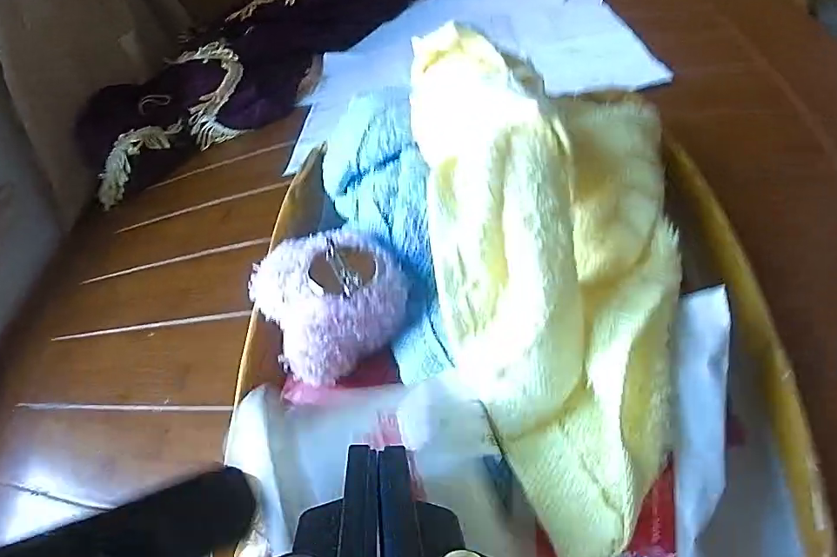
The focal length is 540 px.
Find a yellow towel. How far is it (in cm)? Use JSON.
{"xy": [554, 243], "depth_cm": 12.3}
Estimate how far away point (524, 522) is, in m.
0.12
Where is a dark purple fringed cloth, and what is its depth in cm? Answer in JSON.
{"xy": [235, 78], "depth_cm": 46.3}
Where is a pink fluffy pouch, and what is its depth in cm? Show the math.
Position in the image: (332, 290)
Endpoints: (281, 330), (391, 257)
Size in pixels = sqrt((391 - 281)**2 + (330 - 257)**2) = 132 px
Real size ~ 4.3 cm
Distance from the camera = focal length * real size / size in pixels = 540 * 4.3 / 132 = 17.6 cm
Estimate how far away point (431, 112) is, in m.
0.17
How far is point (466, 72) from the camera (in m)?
0.17
